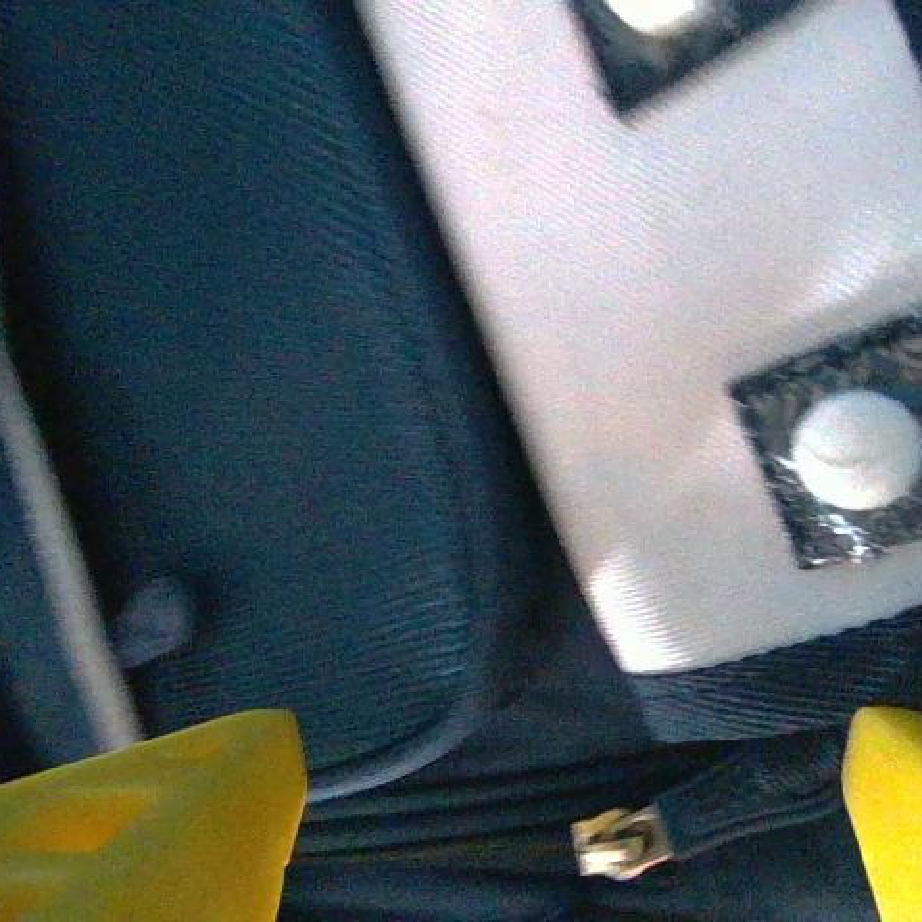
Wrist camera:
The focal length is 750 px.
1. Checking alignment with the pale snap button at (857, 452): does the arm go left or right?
right
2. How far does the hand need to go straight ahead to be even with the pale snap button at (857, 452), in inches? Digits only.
0.4
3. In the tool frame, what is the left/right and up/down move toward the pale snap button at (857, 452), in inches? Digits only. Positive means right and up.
(1.3, 1.4)
